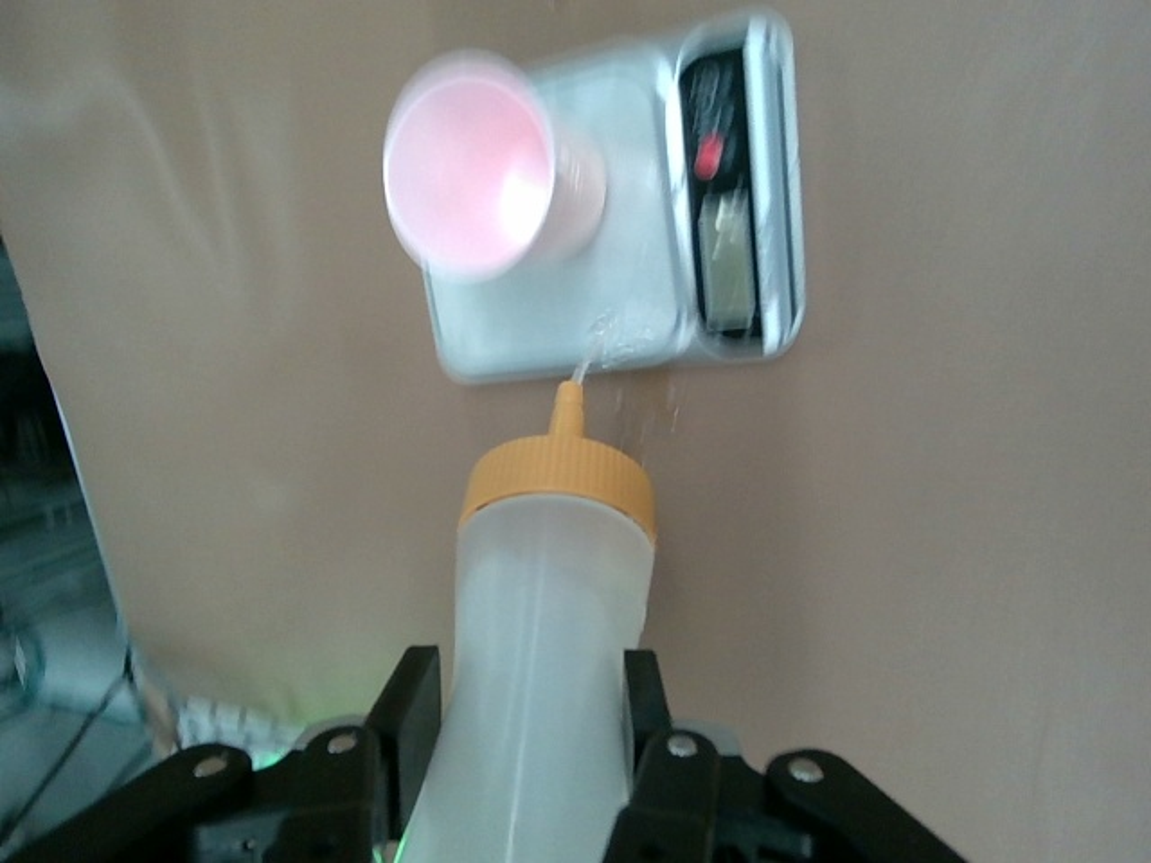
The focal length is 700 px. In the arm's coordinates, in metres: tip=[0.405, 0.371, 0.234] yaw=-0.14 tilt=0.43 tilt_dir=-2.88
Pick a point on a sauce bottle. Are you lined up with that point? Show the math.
Sauce bottle: at (549, 613)
Going straight down, the gripper lands at: (534, 687)
Offset right in the picture ≈ 0.004 m
Offset up in the picture ≈ 0.018 m
Picture right, in the arm's axes = (cos(yaw), sin(yaw)) = (cos(-0.14), sin(-0.14)) = (0.990, -0.140)
Picture up, in the arm's axes = (-sin(yaw), cos(yaw)) = (0.140, 0.990)
Move = offset right × picture right + offset up × picture up = 0.004 × (0.990, -0.140) + 0.018 × (0.140, 0.990) = (0.006, 0.017) m
Goal = tip + move = (0.405, 0.371) + (0.006, 0.017) = (0.411, 0.388) m
Length of the move = √(0.006² + 0.017²) = 0.018 m
Lined up (within 0.02 m)? 0.018 < 0.02, so yes
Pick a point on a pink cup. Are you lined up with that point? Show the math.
Pink cup: at (472, 160)
Going straight down, the gripper lands at: (534, 687)
Offset right in the picture ≈ -0.093 m
Offset up in the picture ≈ 0.132 m
Picture right, in the arm's axes = (cos(yaw), sin(yaw)) = (cos(-0.14), sin(-0.14)) = (0.990, -0.140)
Picture up, in the arm's axes = (-sin(yaw), cos(yaw)) = (0.140, 0.990)
Move = offset right × picture right + offset up × picture up = -0.093 × (0.990, -0.140) + 0.132 × (0.140, 0.990) = (-0.074, 0.144) m
Goal = tip + move = (0.405, 0.371) + (-0.074, 0.144) = (0.331, 0.515) m
Length of the move = √((-0.074)² + 0.144²) = 0.162 m
Lined up (within 0.02 m)? 0.162 ≥ 0.02, so no
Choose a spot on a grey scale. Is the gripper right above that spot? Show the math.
Grey scale: at (720, 214)
Going straight down, the gripper lands at: (534, 687)
Offset right in the picture ≈ -0.005 m (measured parallel to the ground, though from here the point appears right of the landing spot)
Offset up in the picture ≈ 0.110 m
Picture right, in the arm's axes = (cos(yaw), sin(yaw)) = (cos(-0.14), sin(-0.14)) = (0.990, -0.140)
Picture up, in the arm's axes = (-sin(yaw), cos(yaw)) = (0.140, 0.990)
Move = offset right × picture right + offset up × picture up = -0.005 × (0.990, -0.140) + 0.110 × (0.140, 0.990) = (0.010, 0.110) m
Goal = tip + move = (0.405, 0.371) + (0.010, 0.110) = (0.415, 0.481) m
Length of the move = √(0.010² + 0.110²) = 0.110 m
Lined up (within 0.02 m)? 0.110 ≥ 0.02, so no
